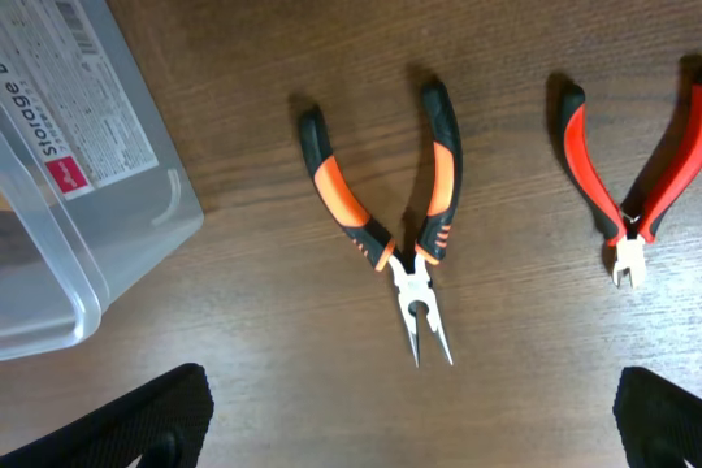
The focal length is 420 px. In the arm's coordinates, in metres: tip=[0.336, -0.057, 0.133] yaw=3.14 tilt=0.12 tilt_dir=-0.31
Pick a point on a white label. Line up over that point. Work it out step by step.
White label: at (53, 57)
Spot straight below the gripper: (441, 206)
Offset right in the picture: about -0.155 m
Offset up in the picture: about 0.069 m
Picture right, in the arm's axes = (cos(yaw), sin(yaw)) = (cos(3.14), sin(3.14)) = (-1.000, 0.002)
Picture up, in the arm's axes = (-sin(yaw), cos(yaw)) = (-0.002, -1.000)
Move = offset right * picture right + offset up * picture up = -0.155 * (-1.000, 0.002) + 0.069 * (-0.002, -1.000) = (0.155, -0.069) m
Target = tip + move = (0.336, -0.057) + (0.155, -0.069) = (0.491, -0.126) m
Distance to move = sqrt(0.155^2 + (-0.069)^2) = 0.170 m
Already lined up (within 0.02 m)? 0.170 >= 0.02, so no
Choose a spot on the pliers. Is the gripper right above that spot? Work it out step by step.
Pliers: at (368, 234)
Spot straight below the gripper: (441, 206)
Offset right in the picture: about -0.039 m
Offset up in the picture: about -0.018 m
Picture right, in the arm's axes = (cos(yaw), sin(yaw)) = (cos(3.14), sin(3.14)) = (-1.000, 0.002)
Picture up, in the arm's axes = (-sin(yaw), cos(yaw)) = (-0.002, -1.000)
Move = offset right * picture right + offset up * picture up = -0.039 * (-1.000, 0.002) + (-0.018) * (-0.002, -1.000) = (0.039, 0.018) m
Target = tip + move = (0.336, -0.057) + (0.039, 0.018) = (0.375, -0.039) m
Distance to move = sqrt(0.039^2 + 0.018^2) = 0.043 m
Lined up (within 0.02 m)? 0.043 >= 0.02, so no
